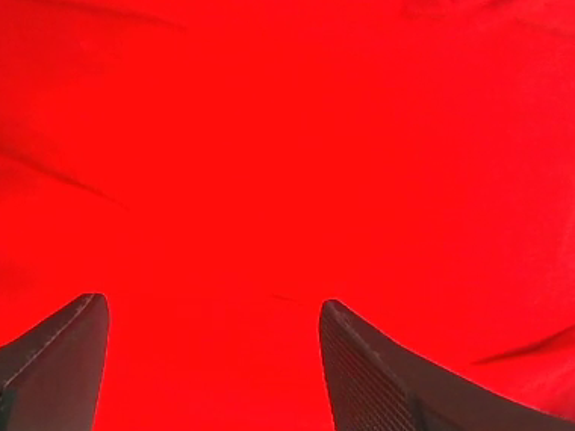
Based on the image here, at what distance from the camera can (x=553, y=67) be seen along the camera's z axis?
0.274 meters

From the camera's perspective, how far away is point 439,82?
0.244m

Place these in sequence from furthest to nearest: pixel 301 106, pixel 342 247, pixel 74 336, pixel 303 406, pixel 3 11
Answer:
pixel 303 406
pixel 342 247
pixel 301 106
pixel 3 11
pixel 74 336

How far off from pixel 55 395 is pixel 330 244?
6.64 inches

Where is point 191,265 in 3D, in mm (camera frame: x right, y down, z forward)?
(-36, 19, 220)

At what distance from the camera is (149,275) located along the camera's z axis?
212 millimetres

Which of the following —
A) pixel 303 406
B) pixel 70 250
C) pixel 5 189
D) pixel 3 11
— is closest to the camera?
pixel 3 11

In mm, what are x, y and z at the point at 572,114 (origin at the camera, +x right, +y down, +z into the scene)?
(133, -47, 298)

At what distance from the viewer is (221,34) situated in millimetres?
184

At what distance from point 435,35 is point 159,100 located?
10.8 cm

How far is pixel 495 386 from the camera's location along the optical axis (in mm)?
384

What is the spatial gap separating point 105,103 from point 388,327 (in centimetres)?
19.1

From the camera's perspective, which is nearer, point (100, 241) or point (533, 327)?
point (100, 241)

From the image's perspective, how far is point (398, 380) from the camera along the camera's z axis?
92 mm

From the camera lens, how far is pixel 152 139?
0.189m

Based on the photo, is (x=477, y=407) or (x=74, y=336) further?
(x=74, y=336)

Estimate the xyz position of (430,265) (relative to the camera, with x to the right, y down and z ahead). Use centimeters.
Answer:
(6.9, 2.5, 30.0)

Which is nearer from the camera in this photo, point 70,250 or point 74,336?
point 74,336

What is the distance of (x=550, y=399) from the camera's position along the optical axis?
0.436 metres

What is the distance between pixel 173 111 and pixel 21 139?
48 mm

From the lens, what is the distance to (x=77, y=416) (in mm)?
116

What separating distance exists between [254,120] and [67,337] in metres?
0.117

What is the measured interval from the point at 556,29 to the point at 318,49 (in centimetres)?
11.7
